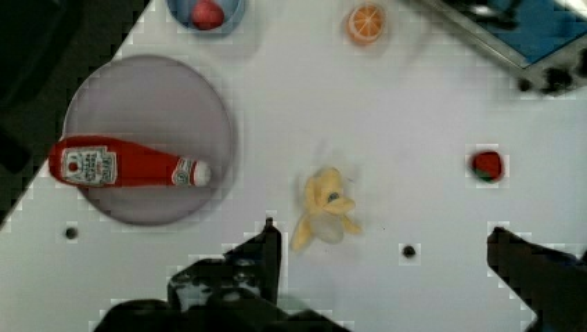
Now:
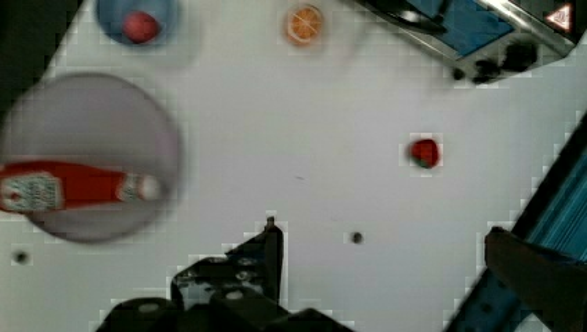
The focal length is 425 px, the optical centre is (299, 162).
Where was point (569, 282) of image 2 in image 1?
on the gripper
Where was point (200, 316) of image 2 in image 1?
on the gripper
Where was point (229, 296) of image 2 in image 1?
on the gripper
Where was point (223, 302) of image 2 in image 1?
on the gripper
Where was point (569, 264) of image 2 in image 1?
on the gripper
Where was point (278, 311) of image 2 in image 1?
on the gripper
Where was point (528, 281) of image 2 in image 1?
on the gripper
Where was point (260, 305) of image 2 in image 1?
on the gripper
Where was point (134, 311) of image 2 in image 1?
on the gripper
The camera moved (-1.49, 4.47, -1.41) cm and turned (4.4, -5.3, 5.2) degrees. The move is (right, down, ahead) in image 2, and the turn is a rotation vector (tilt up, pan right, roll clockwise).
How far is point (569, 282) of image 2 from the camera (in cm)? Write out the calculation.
In image 1: it moves with the camera, so can't triangulate
Depth ≈ 11.9 cm
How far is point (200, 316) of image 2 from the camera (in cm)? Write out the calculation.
In image 1: it moves with the camera, so can't triangulate
Depth ≈ 10.2 cm
